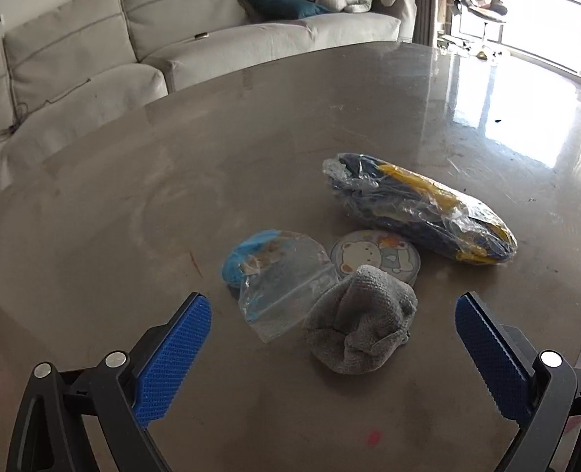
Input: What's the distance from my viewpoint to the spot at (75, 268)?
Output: approximately 22.2 cm
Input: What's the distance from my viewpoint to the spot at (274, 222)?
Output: approximately 23.3 cm
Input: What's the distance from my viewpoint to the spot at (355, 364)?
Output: approximately 12.2 cm
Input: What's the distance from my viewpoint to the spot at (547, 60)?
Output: approximately 207.6 cm
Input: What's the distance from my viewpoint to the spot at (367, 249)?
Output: approximately 18.5 cm
